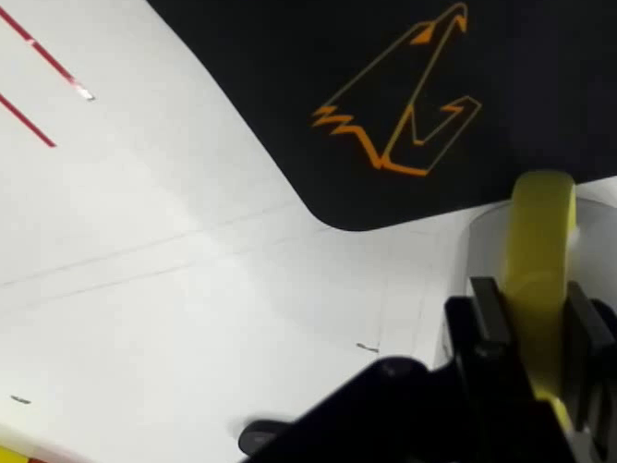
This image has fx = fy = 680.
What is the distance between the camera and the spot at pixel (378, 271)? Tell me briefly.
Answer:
About 279 mm.
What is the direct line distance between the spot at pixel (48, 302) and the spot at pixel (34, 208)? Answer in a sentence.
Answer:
I get 71 mm.
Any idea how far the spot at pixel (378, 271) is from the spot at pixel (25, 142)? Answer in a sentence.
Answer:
They're about 139 mm apart.
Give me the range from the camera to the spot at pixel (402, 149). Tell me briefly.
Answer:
About 225 mm.
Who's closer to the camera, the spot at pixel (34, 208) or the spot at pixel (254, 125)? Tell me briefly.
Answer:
The spot at pixel (254, 125).
